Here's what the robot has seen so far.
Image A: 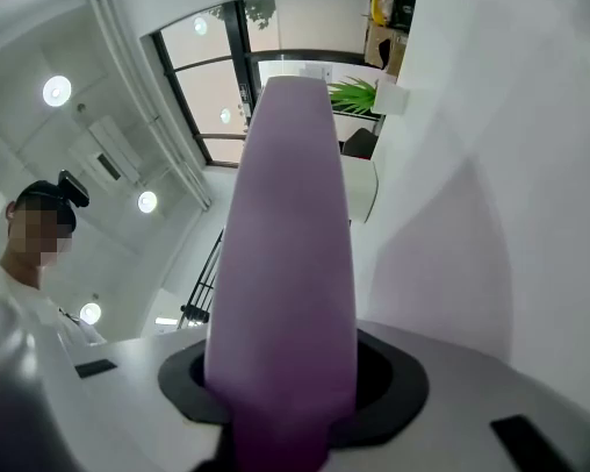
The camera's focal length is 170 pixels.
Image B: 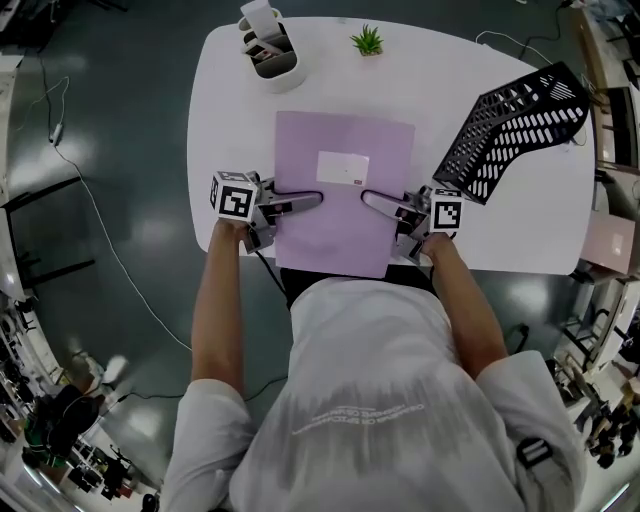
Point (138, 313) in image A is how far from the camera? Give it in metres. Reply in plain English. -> As far as I can tell, point (138, 313) in image A is 3.53 meters from the camera.
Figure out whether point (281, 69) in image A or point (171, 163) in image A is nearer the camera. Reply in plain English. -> When point (171, 163) in image A and point (281, 69) in image A are compared by distance to the camera, the closer is point (281, 69) in image A.
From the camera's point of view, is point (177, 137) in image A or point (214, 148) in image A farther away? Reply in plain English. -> Comparing point (214, 148) in image A with point (177, 137) in image A, the object at greater depth is point (214, 148) in image A.
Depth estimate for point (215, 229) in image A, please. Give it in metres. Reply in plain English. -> Seen from the camera, point (215, 229) in image A lies at a depth of 4.95 meters.
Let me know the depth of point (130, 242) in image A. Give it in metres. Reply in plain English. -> The depth of point (130, 242) in image A is 3.64 meters.
